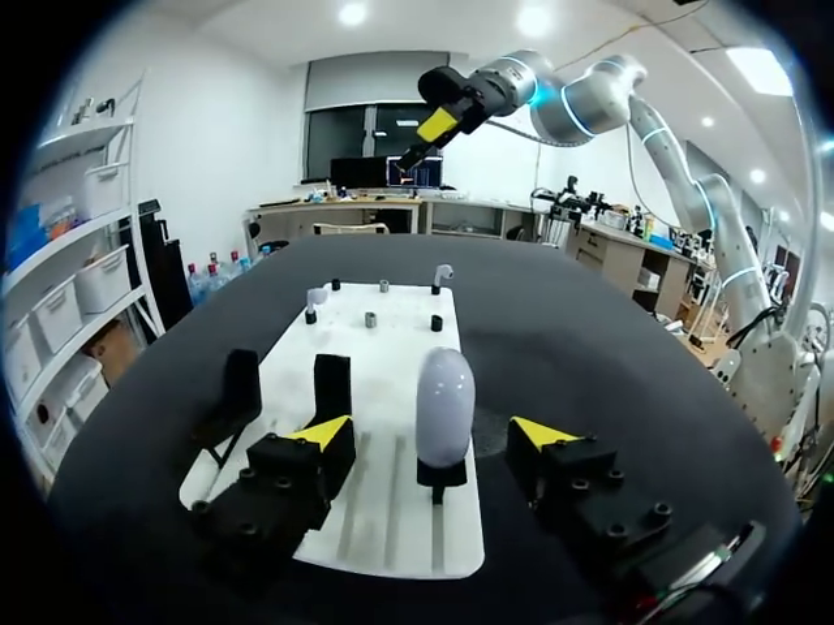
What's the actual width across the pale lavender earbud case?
2.2 cm

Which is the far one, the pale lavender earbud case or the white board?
the white board

